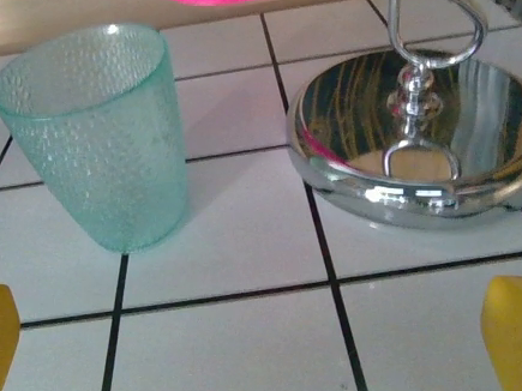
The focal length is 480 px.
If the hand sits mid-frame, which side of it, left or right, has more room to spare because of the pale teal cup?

Right.

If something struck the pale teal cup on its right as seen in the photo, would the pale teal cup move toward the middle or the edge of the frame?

The edge.

